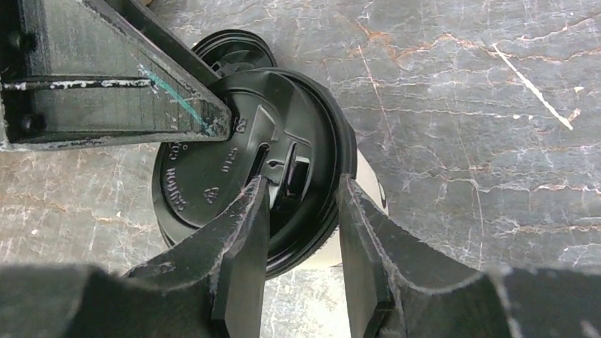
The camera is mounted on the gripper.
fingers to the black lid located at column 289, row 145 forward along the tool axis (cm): 1.9
